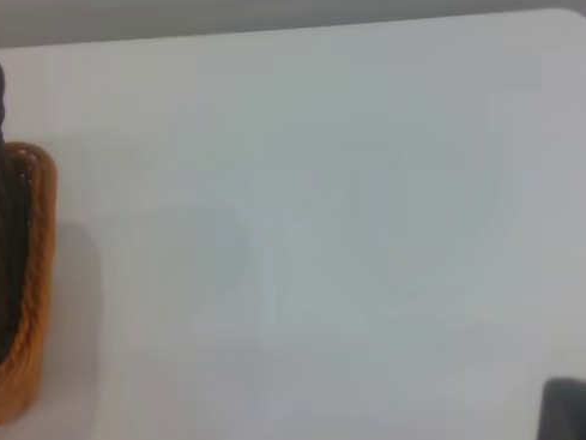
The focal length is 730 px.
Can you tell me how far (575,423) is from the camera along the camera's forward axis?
0.106 metres

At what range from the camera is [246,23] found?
76.3 centimetres

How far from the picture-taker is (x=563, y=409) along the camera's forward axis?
0.382ft

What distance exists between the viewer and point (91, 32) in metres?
0.758

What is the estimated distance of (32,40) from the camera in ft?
2.493

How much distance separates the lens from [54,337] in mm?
485

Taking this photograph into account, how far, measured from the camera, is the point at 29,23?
74.5 cm
